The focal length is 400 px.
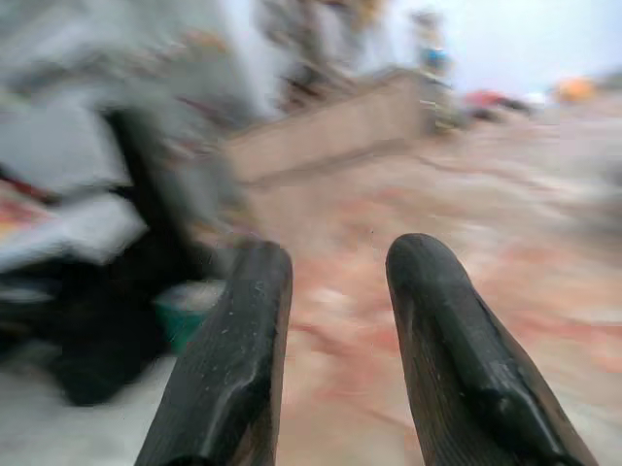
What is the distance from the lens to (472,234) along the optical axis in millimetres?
462

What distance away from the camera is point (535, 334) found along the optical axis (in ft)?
0.917

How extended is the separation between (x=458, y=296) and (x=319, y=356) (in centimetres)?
29.0

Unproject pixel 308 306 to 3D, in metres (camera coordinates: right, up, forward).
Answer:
(-0.003, -0.086, 0.437)

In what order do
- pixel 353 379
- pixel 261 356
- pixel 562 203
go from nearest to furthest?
pixel 261 356 → pixel 353 379 → pixel 562 203

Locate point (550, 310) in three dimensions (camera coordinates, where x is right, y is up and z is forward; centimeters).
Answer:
(18.3, -6.3, 29.7)

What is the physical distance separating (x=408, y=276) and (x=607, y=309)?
0.273 metres

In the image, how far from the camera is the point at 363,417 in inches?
10.33

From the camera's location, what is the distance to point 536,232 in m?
0.415

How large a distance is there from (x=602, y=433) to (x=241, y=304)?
228 mm

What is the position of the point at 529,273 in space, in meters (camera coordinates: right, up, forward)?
(0.197, -0.040, 0.351)

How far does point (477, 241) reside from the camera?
1.451ft

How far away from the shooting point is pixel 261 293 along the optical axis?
0.073 metres

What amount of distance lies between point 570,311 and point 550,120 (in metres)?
0.722

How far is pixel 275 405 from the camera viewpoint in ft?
0.213

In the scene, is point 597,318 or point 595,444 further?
point 597,318

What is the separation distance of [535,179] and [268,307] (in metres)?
0.601

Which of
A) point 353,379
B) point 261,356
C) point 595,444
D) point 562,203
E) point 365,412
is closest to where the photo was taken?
point 261,356

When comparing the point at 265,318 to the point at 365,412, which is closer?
the point at 265,318

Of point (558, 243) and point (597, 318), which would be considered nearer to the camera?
point (597, 318)

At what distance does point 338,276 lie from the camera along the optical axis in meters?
0.483

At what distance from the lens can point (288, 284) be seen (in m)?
0.088

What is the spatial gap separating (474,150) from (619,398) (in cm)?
69.5
